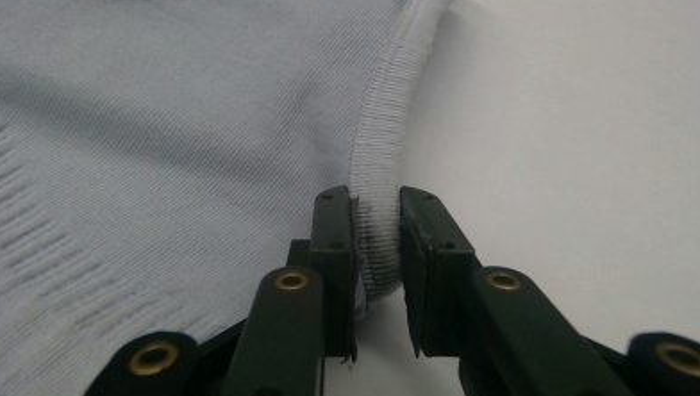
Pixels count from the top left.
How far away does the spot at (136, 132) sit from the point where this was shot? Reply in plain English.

Depth: 13.9 cm.

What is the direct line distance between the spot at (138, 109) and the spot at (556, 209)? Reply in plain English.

About 16.1 cm.

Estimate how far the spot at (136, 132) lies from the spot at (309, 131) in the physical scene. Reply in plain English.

Roughly 6.3 cm.

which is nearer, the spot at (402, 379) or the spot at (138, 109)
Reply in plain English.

Looks like the spot at (402, 379).

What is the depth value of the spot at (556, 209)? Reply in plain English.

Approximately 14.8 cm.

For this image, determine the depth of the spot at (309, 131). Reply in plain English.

It's roughly 15.2 cm from the lens.

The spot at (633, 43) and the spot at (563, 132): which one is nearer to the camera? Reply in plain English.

Closer: the spot at (563, 132)

